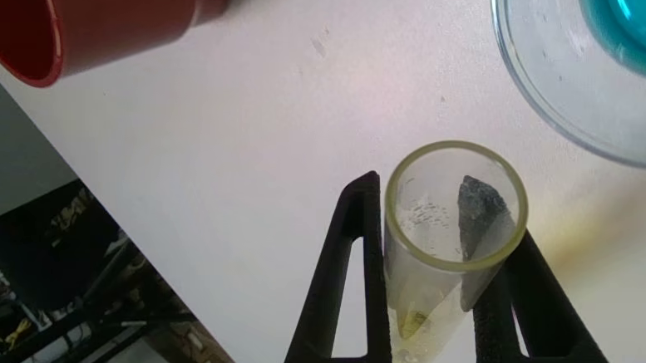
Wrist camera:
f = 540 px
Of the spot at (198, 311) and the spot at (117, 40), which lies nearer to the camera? the spot at (117, 40)
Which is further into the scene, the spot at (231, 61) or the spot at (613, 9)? the spot at (231, 61)
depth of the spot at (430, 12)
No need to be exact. 21 cm
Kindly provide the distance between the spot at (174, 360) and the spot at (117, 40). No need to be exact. 274 cm
